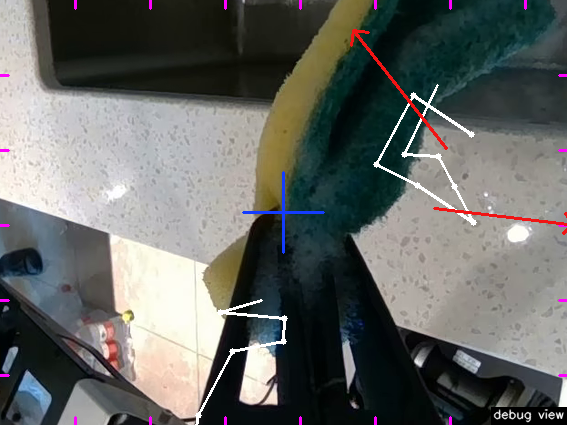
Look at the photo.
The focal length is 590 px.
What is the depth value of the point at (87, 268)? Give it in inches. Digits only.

78.0

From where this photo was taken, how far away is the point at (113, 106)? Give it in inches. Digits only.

15.2

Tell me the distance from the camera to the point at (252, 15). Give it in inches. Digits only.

21.7

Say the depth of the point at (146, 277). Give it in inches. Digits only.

71.0

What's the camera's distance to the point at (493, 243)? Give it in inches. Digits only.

10.0

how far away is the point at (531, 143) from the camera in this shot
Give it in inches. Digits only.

9.3

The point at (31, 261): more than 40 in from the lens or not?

Yep

